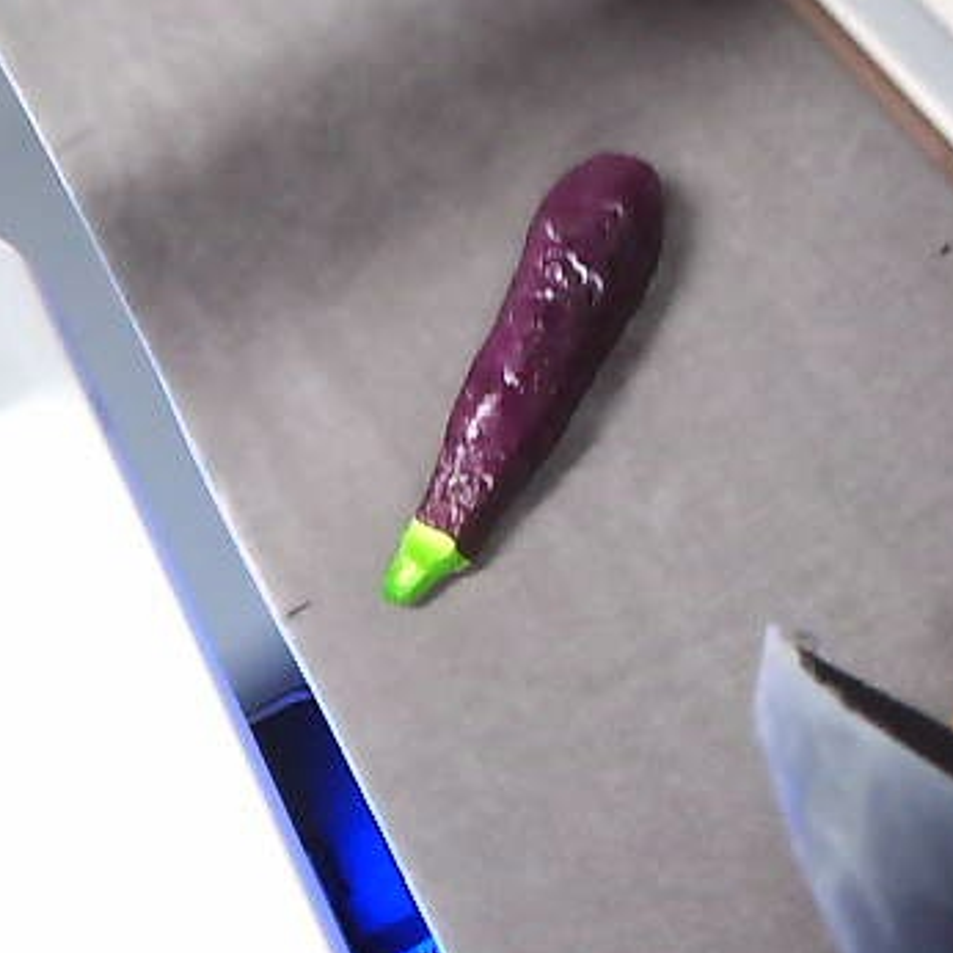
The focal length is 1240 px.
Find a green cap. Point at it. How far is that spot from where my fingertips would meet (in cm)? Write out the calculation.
Where the fingertips would meet: at (348, 672), depth ≈ 13.4 cm
Green cap: at (428, 560), depth ≈ 40.0 cm
Ahead = object depth − fingertip depth = 40.0 − 13.4 = 26.6 cm
Right of the fingertips ≈ 2.6 cm
Down from the fingertips ≈ 1.5 cm
Distance = √(ahead² + right² + down²) = √(26.6² + 2.6² + 1.5²) = 26.8 cm
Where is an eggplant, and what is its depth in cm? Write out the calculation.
Pixel: (593, 243)
Edges: (456, 571), (630, 157)
Apparent size = √((630 − 456)² + (571 − 157)²) = 449 px
True size ≈ 15.0 cm
Depth = focal length × true size ÷ apparent size = 1240 × 15.0 ÷ 449 = 41.4 cm
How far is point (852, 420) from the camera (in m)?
0.401
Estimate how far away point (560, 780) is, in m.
0.387
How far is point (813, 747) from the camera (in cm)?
12.0
